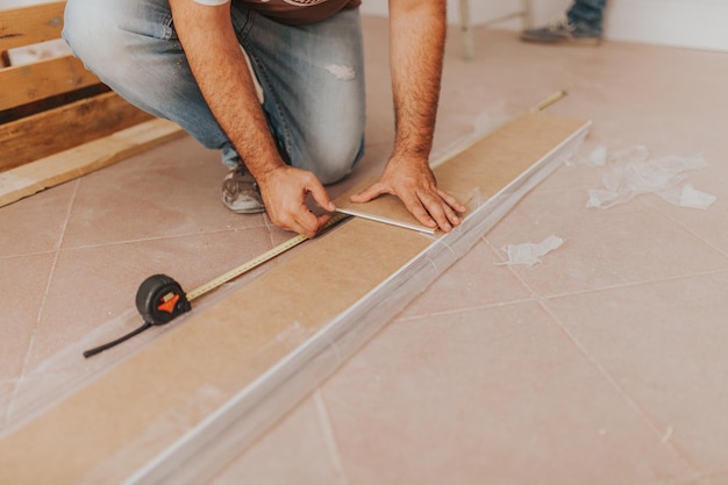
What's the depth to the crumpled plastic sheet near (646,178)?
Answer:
Approx. 2.06m
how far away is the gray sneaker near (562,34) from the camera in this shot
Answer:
Approx. 3.28m
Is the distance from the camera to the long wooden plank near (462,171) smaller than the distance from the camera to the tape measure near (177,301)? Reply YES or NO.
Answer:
NO
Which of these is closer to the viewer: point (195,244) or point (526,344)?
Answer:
Point (526,344)
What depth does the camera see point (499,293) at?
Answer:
Approx. 1.70m
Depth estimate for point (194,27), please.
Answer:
Approx. 1.67m
